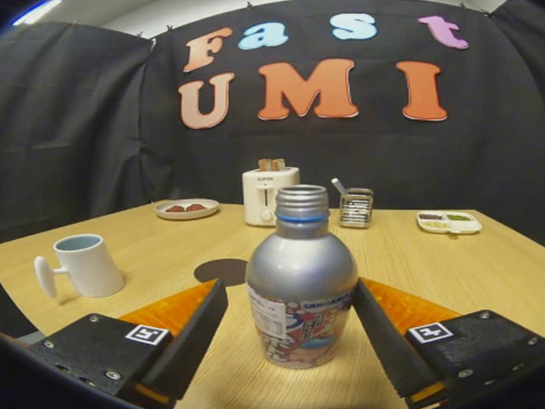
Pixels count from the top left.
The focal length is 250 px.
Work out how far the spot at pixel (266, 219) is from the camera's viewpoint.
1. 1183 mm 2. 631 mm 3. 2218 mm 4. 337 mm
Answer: 2. 631 mm
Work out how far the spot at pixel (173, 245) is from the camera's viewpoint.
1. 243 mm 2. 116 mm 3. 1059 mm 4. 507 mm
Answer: 4. 507 mm
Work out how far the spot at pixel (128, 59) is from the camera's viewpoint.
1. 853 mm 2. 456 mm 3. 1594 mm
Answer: 1. 853 mm
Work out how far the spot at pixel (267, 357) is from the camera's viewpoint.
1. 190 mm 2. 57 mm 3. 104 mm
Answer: 1. 190 mm
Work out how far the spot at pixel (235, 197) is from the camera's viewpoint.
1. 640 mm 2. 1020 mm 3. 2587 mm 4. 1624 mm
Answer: 2. 1020 mm
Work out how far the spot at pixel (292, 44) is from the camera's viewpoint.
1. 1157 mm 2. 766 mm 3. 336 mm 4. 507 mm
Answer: 2. 766 mm
